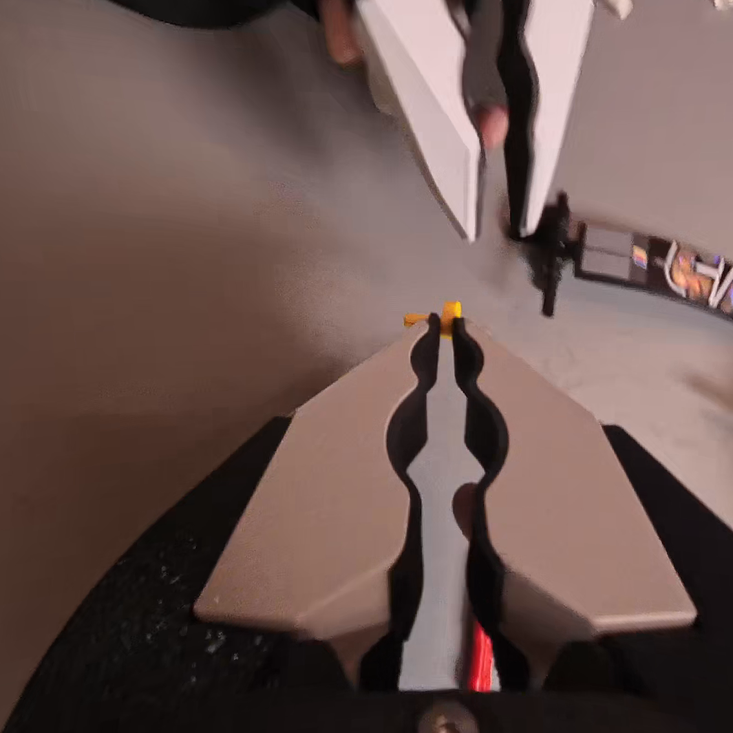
What's the range from the camera to the spot at pixel column 138, row 169?
=> 23.5 centimetres
What's the range from the camera to the spot at pixel column 337, row 106?
=> 23.9 centimetres
What's the range from the camera to the spot at pixel column 295, row 229?
=> 22.2 centimetres
What's the range from the camera to the spot at pixel column 52, row 71?
=> 25.3 centimetres
What's the range from the camera to the spot at pixel column 680, row 626?
=> 5.7 centimetres
What's the range from the camera to the spot at pixel column 179, row 488?
=> 19.3 centimetres
How distant is the spot at pixel column 337, row 106 from the spot at pixel column 680, row 626?
=> 24.0 centimetres
